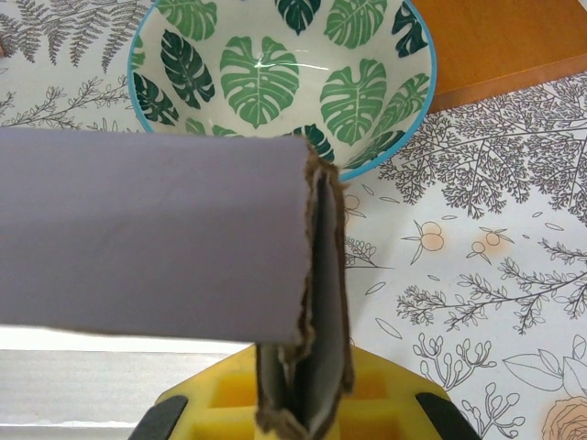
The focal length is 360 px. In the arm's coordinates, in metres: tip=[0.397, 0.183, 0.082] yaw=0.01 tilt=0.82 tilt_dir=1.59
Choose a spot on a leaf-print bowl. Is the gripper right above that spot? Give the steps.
Leaf-print bowl: pixel (339, 72)
Spot straight below the gripper: (301, 358)
Error right in the image ≈ 0.023 m
Error up in the image ≈ 0.139 m
Image right, in the arm's axes = (cos(yaw), sin(yaw)) = (cos(0.01), sin(0.01)) = (1.000, 0.010)
Image up, in the arm's axes = (-sin(yaw), cos(yaw)) = (-0.010, 1.000)
Move = error right × image right + error up × image up = 0.023 × (1.000, 0.010) + 0.139 × (-0.010, 1.000) = (0.022, 0.139) m
Target = tip + move = (0.397, 0.183) + (0.022, 0.139) = (0.419, 0.322) m
Length of the move = √(0.022² + 0.139²) = 0.141 m
Lined up (within 0.02 m)? 0.141 ≥ 0.02, so no
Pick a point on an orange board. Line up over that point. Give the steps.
Orange board: pixel (498, 46)
Spot straight below the gripper: (301, 358)
Error right in the image ≈ 0.113 m
Error up in the image ≈ 0.157 m
Image right, in the arm's axes = (cos(yaw), sin(yaw)) = (cos(0.01), sin(0.01)) = (1.000, 0.010)
Image up, in the arm's axes = (-sin(yaw), cos(yaw)) = (-0.010, 1.000)
Move = error right × image right + error up × image up = 0.113 × (1.000, 0.010) + 0.157 × (-0.010, 1.000) = (0.111, 0.158) m
Target = tip + move = (0.397, 0.183) + (0.111, 0.158) = (0.508, 0.341) m
Length of the move = √(0.111² + 0.158²) = 0.193 m
Lined up already (within 0.02 m)? 0.193 ≥ 0.02, so no
